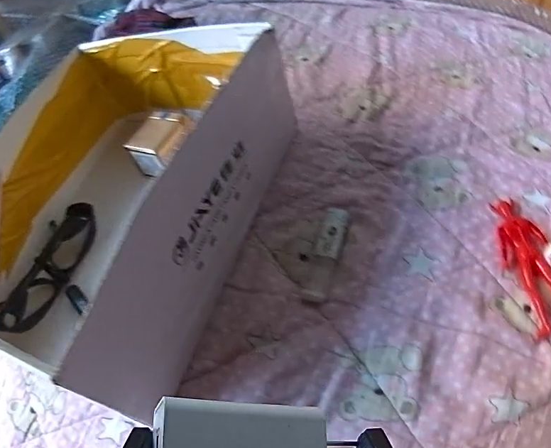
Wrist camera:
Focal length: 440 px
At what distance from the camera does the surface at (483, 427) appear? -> 235 mm
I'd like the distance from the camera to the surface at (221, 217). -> 312 mm
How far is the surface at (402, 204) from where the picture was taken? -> 351 mm
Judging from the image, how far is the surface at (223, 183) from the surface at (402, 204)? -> 147 mm
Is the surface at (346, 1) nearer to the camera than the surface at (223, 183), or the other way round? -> The surface at (223, 183)
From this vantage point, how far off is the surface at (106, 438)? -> 277 mm
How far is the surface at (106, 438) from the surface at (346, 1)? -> 619 mm
